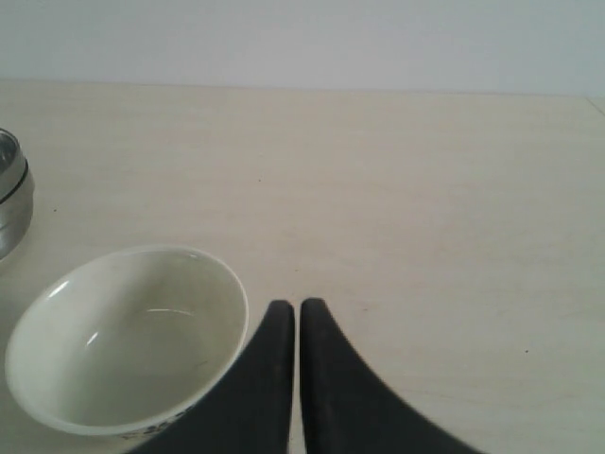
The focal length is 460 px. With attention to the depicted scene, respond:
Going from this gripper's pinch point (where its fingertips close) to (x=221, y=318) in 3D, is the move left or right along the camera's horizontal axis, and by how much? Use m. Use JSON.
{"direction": "left", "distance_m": 0.050}

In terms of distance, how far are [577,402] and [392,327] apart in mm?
116

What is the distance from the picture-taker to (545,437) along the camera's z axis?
0.27m

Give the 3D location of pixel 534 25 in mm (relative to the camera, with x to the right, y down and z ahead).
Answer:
(284, -223, 573)

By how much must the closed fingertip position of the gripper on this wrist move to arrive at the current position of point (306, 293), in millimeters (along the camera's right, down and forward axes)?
(5, 32, 230)

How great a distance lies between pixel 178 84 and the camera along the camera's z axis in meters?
0.65

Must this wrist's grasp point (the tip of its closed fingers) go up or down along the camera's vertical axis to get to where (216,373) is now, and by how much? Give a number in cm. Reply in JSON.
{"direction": "down", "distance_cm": 6.9}

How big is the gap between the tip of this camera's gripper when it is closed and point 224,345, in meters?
0.18

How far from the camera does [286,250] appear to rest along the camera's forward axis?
1.272 ft

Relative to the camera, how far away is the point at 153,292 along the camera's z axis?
31.6cm

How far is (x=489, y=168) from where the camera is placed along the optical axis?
0.49 meters

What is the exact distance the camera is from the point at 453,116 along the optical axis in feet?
1.93

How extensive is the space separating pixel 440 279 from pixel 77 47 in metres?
0.55

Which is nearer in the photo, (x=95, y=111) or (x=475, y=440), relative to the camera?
(x=475, y=440)

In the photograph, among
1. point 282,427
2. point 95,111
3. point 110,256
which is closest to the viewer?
point 282,427

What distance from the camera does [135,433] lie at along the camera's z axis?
0.730 ft

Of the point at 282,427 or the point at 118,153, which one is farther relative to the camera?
the point at 118,153

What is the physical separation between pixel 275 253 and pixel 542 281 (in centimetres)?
20.9

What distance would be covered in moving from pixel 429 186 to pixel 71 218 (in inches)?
13.26

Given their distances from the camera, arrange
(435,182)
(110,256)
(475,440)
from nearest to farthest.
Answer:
1. (475,440)
2. (110,256)
3. (435,182)

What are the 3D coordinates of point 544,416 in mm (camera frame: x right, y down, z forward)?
(143, 123, 277)

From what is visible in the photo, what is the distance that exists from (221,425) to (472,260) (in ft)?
1.15

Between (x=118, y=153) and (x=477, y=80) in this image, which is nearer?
(x=118, y=153)

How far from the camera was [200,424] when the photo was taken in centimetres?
6.5

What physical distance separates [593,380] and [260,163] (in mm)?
342

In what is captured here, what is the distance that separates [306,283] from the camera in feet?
1.17

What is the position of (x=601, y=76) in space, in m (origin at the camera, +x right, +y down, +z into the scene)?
(0.391, -0.172, 0.612)
